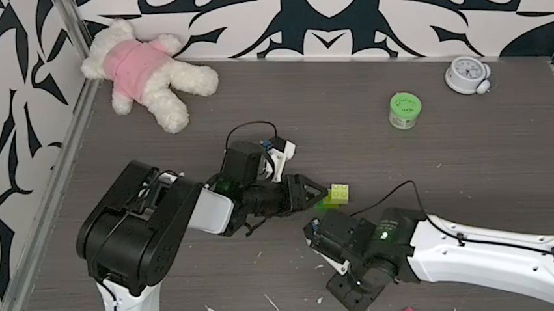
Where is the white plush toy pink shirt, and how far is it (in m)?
(138, 69), 1.080 m
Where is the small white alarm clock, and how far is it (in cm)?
(469, 75), 115.6 cm
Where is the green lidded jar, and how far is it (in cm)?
(405, 107), 108.0 cm
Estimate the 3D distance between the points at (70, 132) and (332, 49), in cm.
66.2
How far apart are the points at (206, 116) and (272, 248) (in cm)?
35.1
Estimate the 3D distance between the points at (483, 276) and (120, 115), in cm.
86.4
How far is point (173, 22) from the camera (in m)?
1.18
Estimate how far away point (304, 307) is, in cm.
86.0
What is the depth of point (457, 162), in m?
1.04
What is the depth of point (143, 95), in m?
1.09
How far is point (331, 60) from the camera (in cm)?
125.4
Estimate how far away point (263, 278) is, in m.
0.89
